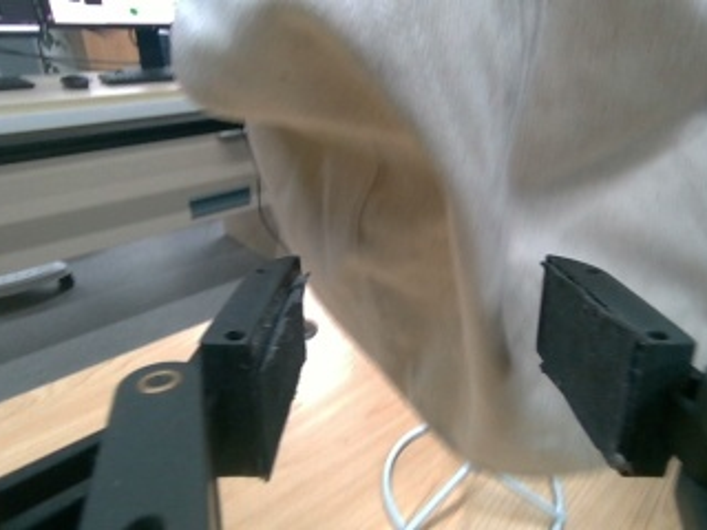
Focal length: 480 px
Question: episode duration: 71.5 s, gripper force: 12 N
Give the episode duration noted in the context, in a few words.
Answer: 71.5 s

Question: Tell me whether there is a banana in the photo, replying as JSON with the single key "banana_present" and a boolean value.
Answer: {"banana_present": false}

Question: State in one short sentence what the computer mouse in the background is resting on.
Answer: The computer mouse is on a desk.

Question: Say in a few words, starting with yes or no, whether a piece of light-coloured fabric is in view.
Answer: Yes, it is.

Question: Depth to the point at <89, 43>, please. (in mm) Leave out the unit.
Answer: 1709

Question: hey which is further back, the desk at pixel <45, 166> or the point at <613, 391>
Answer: desk at pixel <45, 166>

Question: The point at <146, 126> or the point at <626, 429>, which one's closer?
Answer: point at <626, 429>

